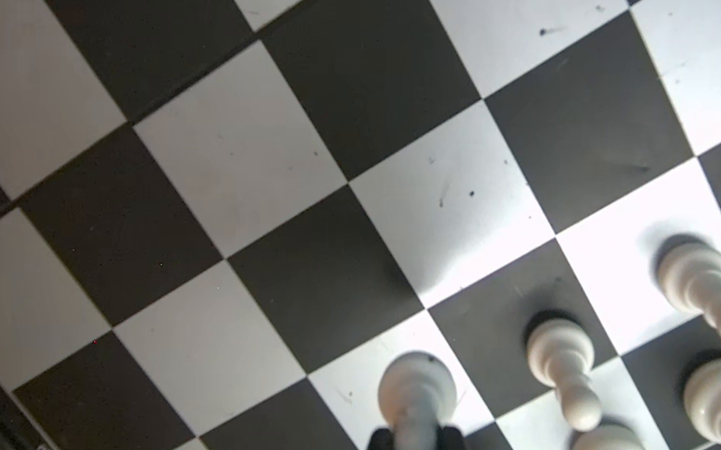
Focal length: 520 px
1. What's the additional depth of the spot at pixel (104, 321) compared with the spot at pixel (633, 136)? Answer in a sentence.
Relative to the camera, the spot at pixel (104, 321) is deeper than the spot at pixel (633, 136) by 34 mm.
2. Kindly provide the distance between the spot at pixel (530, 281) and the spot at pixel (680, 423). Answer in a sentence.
Between the spot at pixel (530, 281) and the spot at pixel (680, 423), the distance is 56 mm.
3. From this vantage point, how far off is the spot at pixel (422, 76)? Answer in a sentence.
Measured from the camera, the spot at pixel (422, 76) is 112 mm away.
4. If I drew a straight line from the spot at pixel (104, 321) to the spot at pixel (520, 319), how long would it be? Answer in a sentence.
The straight-line distance between the spot at pixel (104, 321) and the spot at pixel (520, 319) is 104 mm.
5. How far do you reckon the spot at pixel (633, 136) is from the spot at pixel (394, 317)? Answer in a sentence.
The distance from the spot at pixel (633, 136) to the spot at pixel (394, 317) is 69 mm.
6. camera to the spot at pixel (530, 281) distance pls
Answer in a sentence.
In this image, the depth of the spot at pixel (530, 281) is roughly 125 mm.
